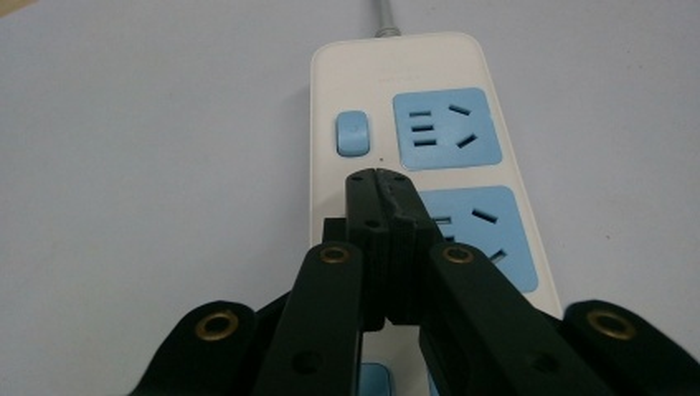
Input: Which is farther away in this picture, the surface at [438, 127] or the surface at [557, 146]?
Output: The surface at [557, 146]
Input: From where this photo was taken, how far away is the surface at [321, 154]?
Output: Around 12.7 cm
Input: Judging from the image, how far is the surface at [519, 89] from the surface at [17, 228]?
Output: Around 23.5 cm
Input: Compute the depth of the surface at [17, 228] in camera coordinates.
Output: Around 15.6 cm
